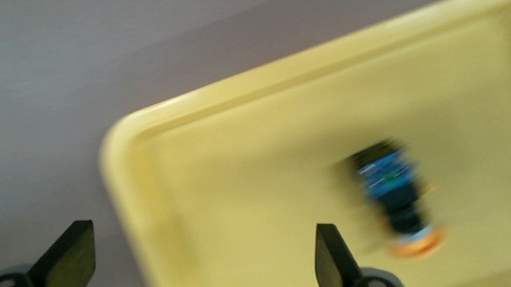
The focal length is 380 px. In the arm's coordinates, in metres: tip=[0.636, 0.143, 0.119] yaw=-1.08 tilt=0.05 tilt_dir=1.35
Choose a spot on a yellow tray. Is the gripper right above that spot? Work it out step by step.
Yellow tray: pixel (224, 174)
Spot straight below the gripper: (223, 161)
Offset right in the picture: about 0.000 m
Offset up in the picture: about -0.010 m
Picture right, in the arm's axes = (cos(yaw), sin(yaw)) = (cos(-1.08), sin(-1.08)) = (0.471, -0.882)
Picture up, in the arm's axes = (-sin(yaw), cos(yaw)) = (0.882, 0.471)
Move = offset right * picture right + offset up * picture up = 0.000 * (0.471, -0.882) + (-0.010) * (0.882, 0.471) = (-0.009, -0.005) m
Target = tip + move = (0.636, 0.143) + (-0.009, -0.005) = (0.627, 0.138) m
Distance to move = sqrt((-0.009)^2 + (-0.005)^2) = 0.010 m
Lined up (within 0.02 m)? 0.010 < 0.02, so yes
